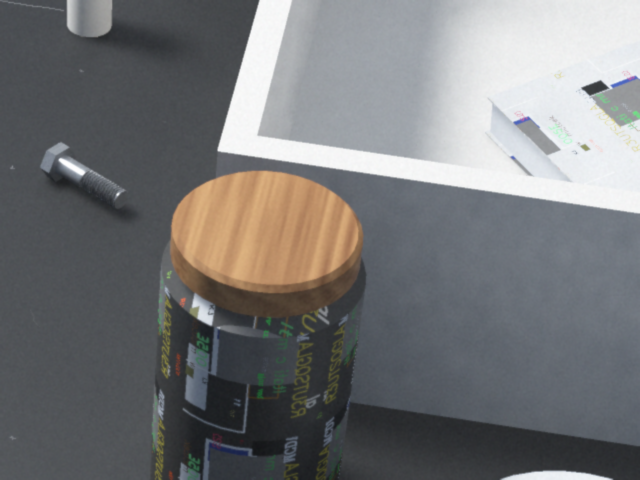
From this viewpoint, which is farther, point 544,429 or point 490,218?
point 544,429

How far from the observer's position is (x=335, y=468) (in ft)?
2.515

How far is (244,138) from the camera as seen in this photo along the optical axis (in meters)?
0.780

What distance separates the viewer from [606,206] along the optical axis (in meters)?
0.767

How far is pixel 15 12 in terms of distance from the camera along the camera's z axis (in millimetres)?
1052

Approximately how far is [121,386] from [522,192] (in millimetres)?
192

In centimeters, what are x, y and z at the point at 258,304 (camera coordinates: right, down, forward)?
(-2.1, 2.2, 69.0)

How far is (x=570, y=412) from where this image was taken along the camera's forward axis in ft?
2.734

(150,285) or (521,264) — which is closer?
(521,264)

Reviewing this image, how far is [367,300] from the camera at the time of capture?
0.810 metres

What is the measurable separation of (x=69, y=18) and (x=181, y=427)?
360 millimetres

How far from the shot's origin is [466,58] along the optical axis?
1051mm

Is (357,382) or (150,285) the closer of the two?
(357,382)

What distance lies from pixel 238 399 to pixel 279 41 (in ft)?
0.605

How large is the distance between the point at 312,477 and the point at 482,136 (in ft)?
0.969

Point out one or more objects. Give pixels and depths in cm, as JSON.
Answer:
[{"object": "bolt", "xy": [81, 176], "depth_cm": 93.0}]

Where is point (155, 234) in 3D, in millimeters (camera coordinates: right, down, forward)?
(-75, -3, 920)

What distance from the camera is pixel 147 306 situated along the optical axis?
0.881 metres
